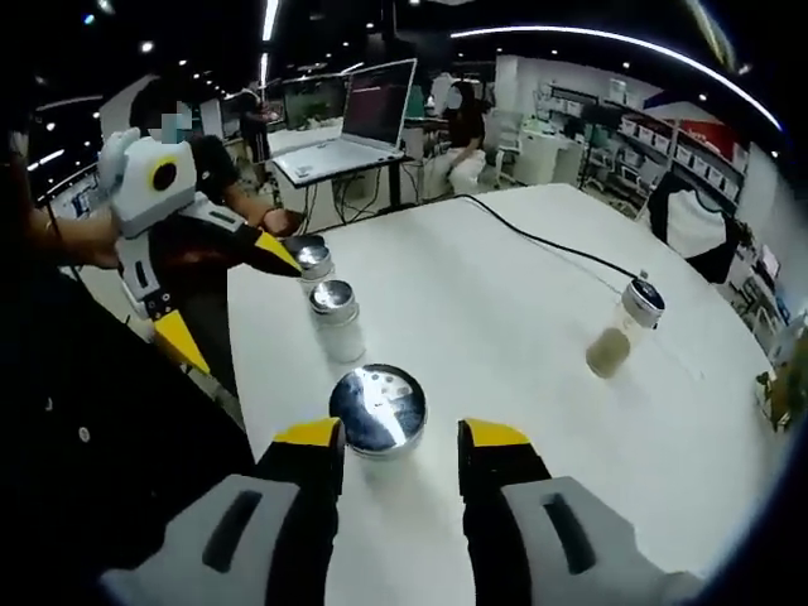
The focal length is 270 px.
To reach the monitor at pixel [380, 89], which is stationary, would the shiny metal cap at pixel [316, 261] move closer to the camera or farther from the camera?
farther
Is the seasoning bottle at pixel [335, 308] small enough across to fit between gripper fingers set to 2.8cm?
No.
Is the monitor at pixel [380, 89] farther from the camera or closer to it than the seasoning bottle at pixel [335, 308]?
farther
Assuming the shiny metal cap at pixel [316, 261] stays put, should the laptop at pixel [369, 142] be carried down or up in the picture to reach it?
down
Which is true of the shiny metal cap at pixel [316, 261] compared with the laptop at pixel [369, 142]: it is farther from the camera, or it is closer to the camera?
closer
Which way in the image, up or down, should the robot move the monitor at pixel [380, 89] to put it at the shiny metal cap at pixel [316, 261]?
down
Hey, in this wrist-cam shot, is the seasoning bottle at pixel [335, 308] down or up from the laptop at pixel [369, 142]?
down
